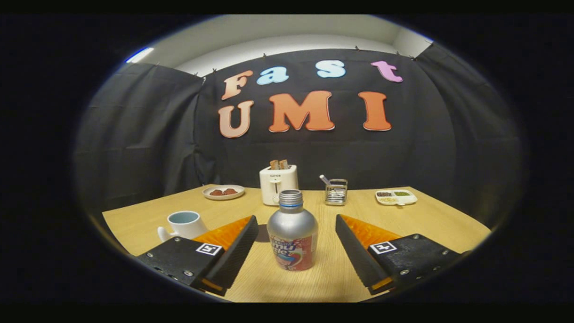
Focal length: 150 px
Prompt: Kindly provide the distance between the surface at <388, 251> and the surface at <270, 212>.
Response: approximately 48.9 centimeters

Prompt: Kindly provide the distance between the surface at <190, 216> and the surface at <243, 92>.
Response: approximately 103.8 centimeters

Prompt: Kindly provide the distance between the surface at <299, 270> and the surface at <343, 127>.
Response: approximately 83.5 centimeters

Prompt: what depth is the surface at <343, 127> at
Response: approximately 83.7 centimeters

Prompt: Find the distance between the surface at <270, 212> and the camera.
Response: approximately 51.3 centimeters

